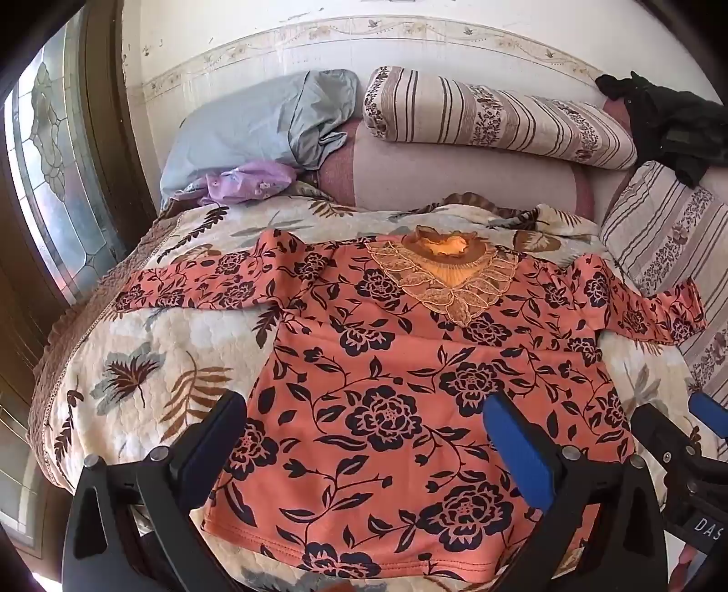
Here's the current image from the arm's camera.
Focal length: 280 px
The lilac cloth at [248, 182] sits 56.7 cm from the camera.
Depth-wise, of the spot at [547, 140] and the spot at [505, 341], the nearer is the spot at [505, 341].
From where the picture was taken, the grey-blue pillow at [255, 132] is about 60.1 cm away.
In this image, the depth of the spot at [377, 223] is roughly 57.9 cm.
Looking through the camera, the spot at [291, 301] is about 37.9 cm away.
The picture puts the spot at [580, 186] at a depth of 55.6 cm.
